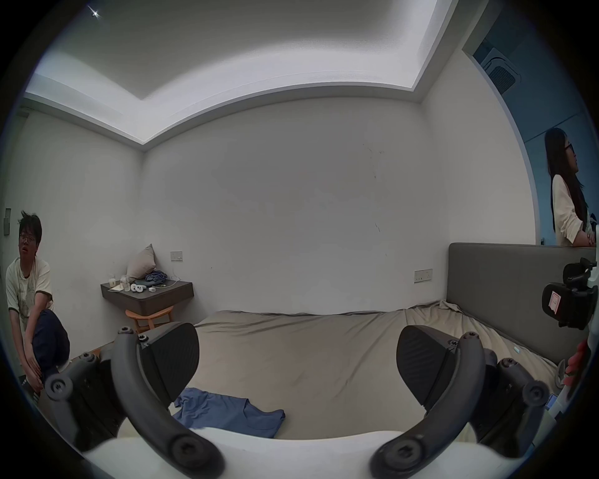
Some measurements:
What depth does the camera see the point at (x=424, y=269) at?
1.18 m.
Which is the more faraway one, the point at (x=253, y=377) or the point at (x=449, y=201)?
The point at (x=449, y=201).
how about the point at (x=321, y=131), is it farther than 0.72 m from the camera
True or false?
True.
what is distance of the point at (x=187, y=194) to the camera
1.45 m.
